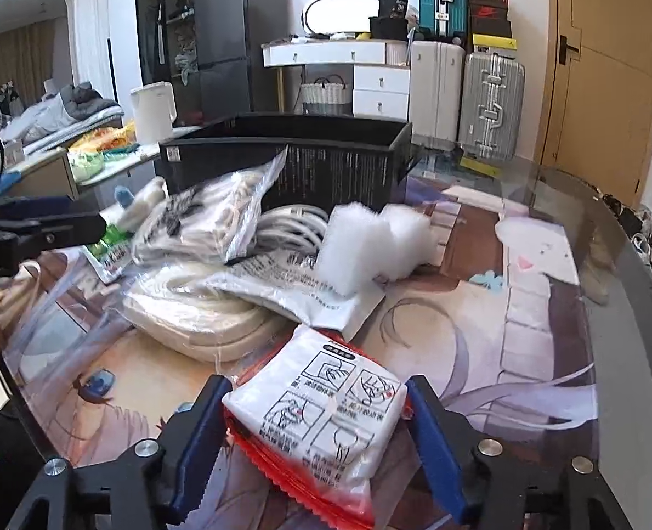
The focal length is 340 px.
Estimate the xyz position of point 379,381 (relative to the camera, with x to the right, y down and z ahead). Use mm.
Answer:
(18, 38, 106)

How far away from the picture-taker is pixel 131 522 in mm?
43

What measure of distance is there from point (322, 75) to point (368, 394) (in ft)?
8.517

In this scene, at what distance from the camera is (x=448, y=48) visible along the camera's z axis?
1608 millimetres

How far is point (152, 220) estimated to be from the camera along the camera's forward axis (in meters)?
0.221

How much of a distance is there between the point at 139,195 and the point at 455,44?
83.81 inches

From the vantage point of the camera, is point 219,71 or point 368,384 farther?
point 219,71

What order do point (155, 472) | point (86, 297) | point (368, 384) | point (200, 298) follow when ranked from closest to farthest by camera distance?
point (155, 472)
point (368, 384)
point (200, 298)
point (86, 297)

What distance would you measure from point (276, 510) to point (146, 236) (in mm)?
190

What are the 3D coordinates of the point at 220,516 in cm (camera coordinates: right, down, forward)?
(-3.8, 9.0, 9.2)

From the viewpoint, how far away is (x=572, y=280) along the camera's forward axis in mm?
220

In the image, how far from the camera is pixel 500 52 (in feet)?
5.102

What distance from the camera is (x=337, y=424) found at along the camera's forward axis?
0.302ft

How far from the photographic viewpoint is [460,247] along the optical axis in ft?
0.835

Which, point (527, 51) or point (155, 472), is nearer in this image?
point (155, 472)

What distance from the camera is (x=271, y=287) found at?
0.153 meters

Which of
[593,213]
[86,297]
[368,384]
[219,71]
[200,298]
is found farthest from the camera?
[219,71]

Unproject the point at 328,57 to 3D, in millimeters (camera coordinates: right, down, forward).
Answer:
(27, -1416, 1974)

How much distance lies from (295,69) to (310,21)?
44.6 cm

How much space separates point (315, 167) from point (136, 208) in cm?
14.5

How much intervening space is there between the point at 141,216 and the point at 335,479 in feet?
0.770

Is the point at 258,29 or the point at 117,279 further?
the point at 258,29

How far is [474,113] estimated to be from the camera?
1.738m
